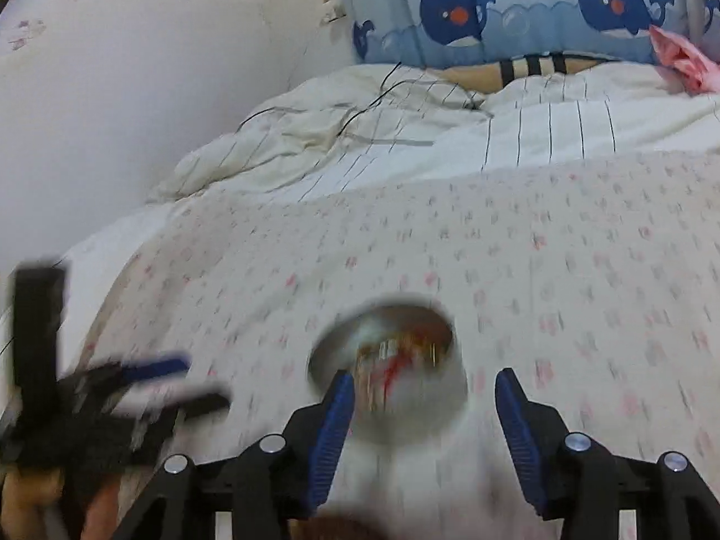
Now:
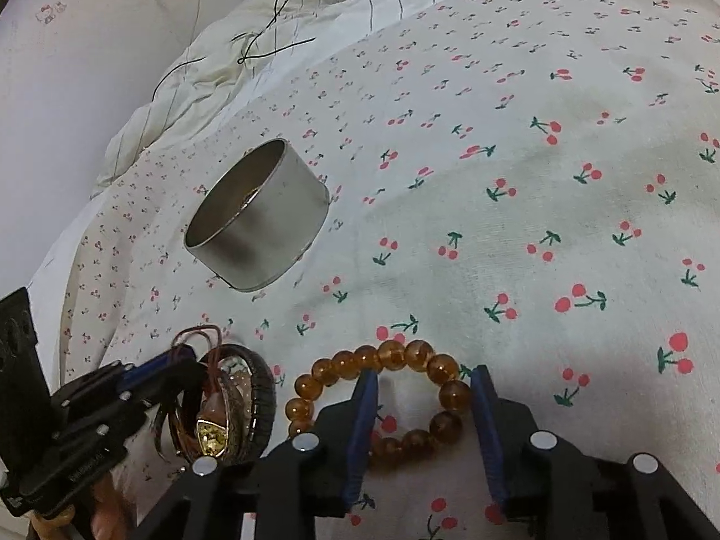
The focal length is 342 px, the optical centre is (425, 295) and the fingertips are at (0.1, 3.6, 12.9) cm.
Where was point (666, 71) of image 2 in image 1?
out of view
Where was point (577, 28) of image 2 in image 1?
[704, 266]
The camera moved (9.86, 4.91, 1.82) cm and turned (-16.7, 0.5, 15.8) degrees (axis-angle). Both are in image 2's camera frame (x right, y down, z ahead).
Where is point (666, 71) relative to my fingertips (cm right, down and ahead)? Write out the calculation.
Match in image 1: out of view, so can't triangulate
Depth by eye ≈ 12.1 cm
Right of the camera ≈ 13.2 cm
Down from the camera ≈ -12.3 cm
Offset = (right, down, depth) - fingertips = (13.2, -12.3, 12.1) - (0.1, 3.6, 12.9) = (13.1, -15.9, -0.8) cm
Would the fingertips close on that exact spot? no
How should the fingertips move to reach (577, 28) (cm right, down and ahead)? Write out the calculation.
Match in image 1: (704, 266)
Lens distortion: too large to triangulate
Depth by eye ≈ 17.6 cm
Right of the camera ≈ 11.3 cm
Down from the camera ≈ -19.7 cm
Offset = (right, down, depth) - fingertips = (11.3, -19.7, 17.6) - (0.1, 3.6, 12.9) = (11.2, -23.3, 4.7) cm
Would the fingertips close on that exact spot? no
